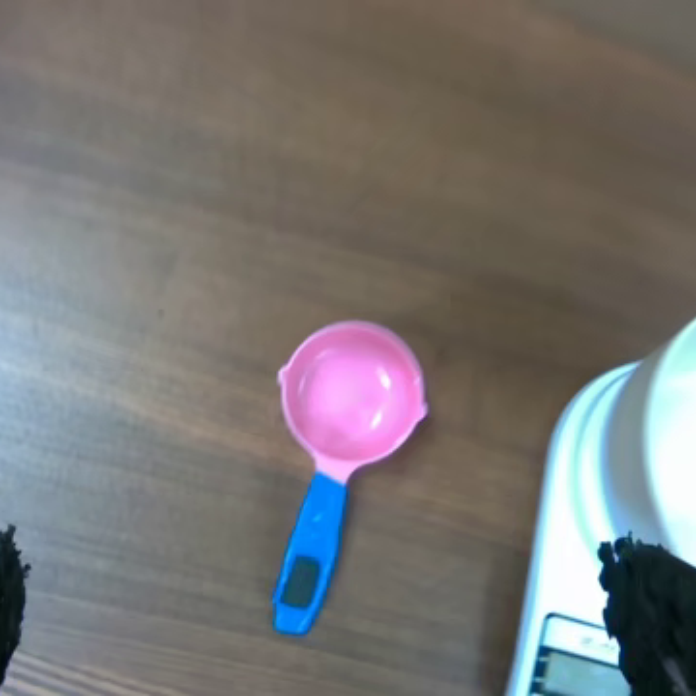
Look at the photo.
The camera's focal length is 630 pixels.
Operator: Is the blue handle at column 319, row 521 wider than 0.05 metres in width?
1) Yes 2) No
Robot: 2
Operator: If the pink scoop at column 350, row 376 marks the destination, how far should the blue handle at column 319, row 521 travel left/right, up/down and forward/back as the camera sees it?
1) 0.017 metres right, 0.073 metres down and 0.032 metres forward 2) 0.017 metres right, 0.073 metres up and 0.032 metres forward
Robot: 2
